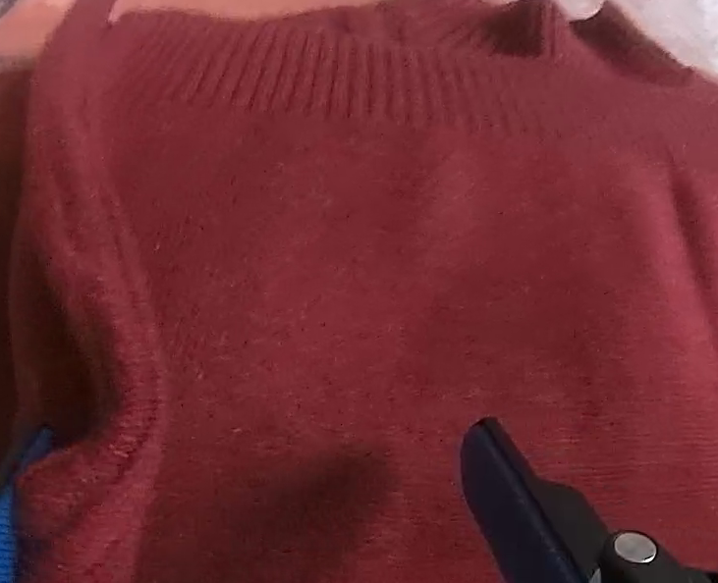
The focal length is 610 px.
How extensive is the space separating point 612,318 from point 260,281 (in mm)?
102

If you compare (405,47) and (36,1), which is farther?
(36,1)

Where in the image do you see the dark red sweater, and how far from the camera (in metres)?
[459, 285], 0.167 metres

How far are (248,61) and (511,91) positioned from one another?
3.95 inches

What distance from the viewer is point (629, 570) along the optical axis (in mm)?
73

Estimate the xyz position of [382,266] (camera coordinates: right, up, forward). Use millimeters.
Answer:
(7, 7, 166)

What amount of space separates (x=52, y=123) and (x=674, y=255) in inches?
8.15

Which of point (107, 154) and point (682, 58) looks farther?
point (682, 58)

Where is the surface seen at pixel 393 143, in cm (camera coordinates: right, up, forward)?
(1.2, 4.7, 19.1)

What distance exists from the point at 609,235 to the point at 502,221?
0.04 meters

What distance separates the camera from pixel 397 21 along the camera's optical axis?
25.7 cm

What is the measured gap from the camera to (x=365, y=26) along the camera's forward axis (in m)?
0.25

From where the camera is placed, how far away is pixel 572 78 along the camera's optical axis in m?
0.23

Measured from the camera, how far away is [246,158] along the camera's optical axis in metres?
0.18

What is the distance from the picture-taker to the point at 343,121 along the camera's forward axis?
193 millimetres

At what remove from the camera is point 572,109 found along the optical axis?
220 millimetres

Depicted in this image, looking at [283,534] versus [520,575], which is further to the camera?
[283,534]

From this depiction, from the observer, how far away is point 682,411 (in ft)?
0.50
